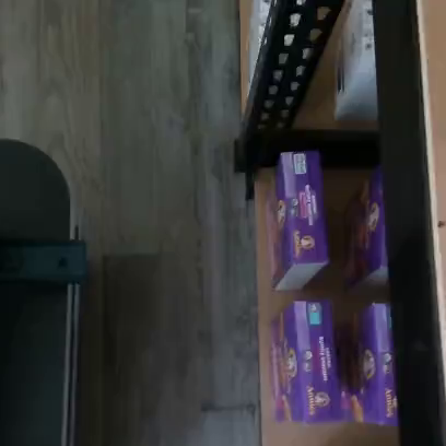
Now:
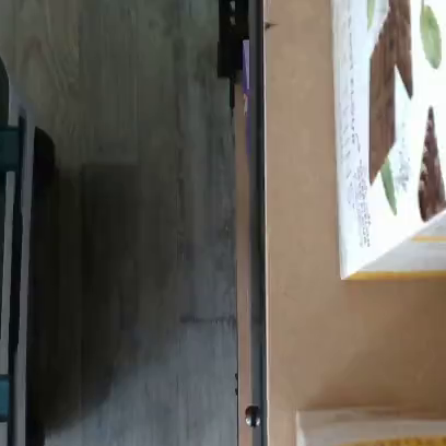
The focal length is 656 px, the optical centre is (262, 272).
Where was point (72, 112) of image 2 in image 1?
[94, 204]
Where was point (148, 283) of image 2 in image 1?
[168, 372]
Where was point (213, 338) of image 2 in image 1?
[233, 426]
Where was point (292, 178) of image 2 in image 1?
out of view
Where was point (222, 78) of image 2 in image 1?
[238, 172]
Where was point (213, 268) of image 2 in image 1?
[232, 356]
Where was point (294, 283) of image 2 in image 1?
out of view
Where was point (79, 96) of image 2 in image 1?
[100, 189]
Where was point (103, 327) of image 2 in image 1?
[124, 417]
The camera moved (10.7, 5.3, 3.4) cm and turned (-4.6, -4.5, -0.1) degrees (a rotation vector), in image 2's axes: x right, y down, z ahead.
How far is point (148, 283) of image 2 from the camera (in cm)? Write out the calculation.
Same point in image 1: (168, 372)
Lens distortion: small
With the camera's turn undone = (168, 372) rotated by (4.6, 4.5, 0.1) degrees = (221, 318)
Shift in x = 221 - 148 = 73 px
Pixels from centre = 221 - 262 = -41 px
Depth = (focal length · move right - pixels from centre · move ahead) / shift = (656 · 10.7 - (-41) · 3.4) / 73 = (7019.2 - (-139.4)) / 73 = 7158.6 / 73 = 98.1 cm
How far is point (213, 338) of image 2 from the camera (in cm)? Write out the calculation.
Same point in image 1: (233, 426)
Lens distortion: small
With the camera's turn undone = (233, 426) rotated by (4.6, 4.5, 0.1) degrees = (284, 371)
Shift in x = 284 - 213 = 71 px
Pixels from centre = 284 - 262 = 22 px
Depth = (focal length · move right - pixels from centre · move ahead) / shift = (656 · 10.7 - 22 · 3.4) / 71 = (7019.2 - 74.8) / 71 = 6944.4 / 71 = 97.8 cm
